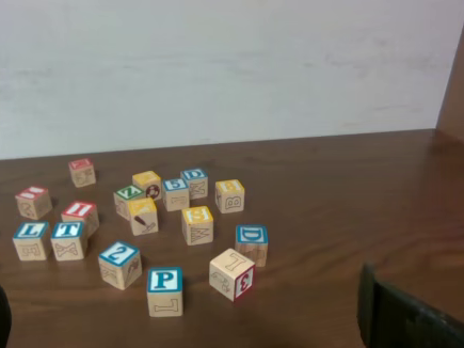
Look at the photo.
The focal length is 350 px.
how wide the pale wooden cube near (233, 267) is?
4.2 cm

